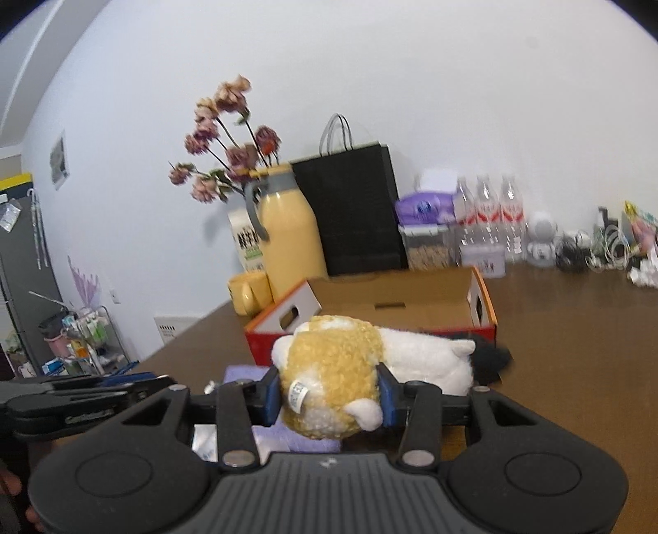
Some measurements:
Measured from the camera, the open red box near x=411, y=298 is 55.1 cm away.
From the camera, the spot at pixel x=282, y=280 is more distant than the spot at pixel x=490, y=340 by 37.2 cm.
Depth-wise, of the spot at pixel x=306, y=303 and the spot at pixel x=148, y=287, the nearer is the spot at pixel x=306, y=303.
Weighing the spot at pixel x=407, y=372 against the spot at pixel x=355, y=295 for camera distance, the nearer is the spot at pixel x=407, y=372.
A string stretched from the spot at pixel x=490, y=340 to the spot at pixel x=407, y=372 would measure 19.9 cm.
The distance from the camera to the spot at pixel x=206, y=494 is 4.4 cm.
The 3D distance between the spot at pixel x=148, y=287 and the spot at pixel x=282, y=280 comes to 98.3 cm.
